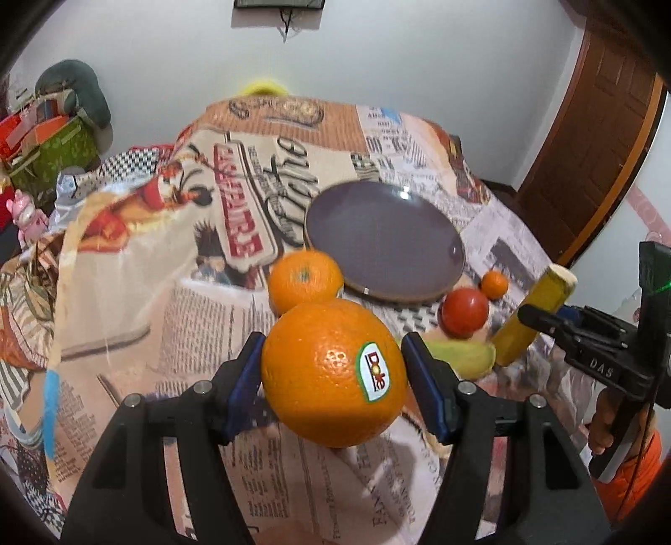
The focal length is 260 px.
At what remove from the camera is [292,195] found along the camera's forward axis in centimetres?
33.1

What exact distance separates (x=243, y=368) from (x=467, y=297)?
20.3 cm

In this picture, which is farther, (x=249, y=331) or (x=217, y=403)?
(x=249, y=331)

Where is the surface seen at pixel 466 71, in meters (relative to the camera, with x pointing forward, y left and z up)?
(1.035, -0.773, 1.181)

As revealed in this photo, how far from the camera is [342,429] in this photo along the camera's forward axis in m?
0.077

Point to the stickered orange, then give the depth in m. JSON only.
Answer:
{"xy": [333, 373], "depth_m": 0.079}

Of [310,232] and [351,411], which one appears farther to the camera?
[310,232]

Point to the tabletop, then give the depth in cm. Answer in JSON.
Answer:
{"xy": [201, 335], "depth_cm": 18.3}

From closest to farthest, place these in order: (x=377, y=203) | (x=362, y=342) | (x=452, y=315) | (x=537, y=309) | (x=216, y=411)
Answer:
1. (x=216, y=411)
2. (x=362, y=342)
3. (x=537, y=309)
4. (x=452, y=315)
5. (x=377, y=203)

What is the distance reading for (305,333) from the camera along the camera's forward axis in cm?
8.8

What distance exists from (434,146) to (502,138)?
1.595m

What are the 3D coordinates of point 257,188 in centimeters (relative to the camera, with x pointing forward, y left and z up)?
(34.0, 11.2, 11.6)

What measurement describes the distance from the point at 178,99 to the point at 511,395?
1.536 m

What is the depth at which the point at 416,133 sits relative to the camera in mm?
522

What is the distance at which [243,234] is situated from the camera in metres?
0.267

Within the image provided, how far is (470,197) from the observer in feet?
1.438

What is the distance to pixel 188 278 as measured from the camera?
0.698 ft

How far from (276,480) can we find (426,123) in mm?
728

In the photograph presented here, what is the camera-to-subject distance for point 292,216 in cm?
29.9
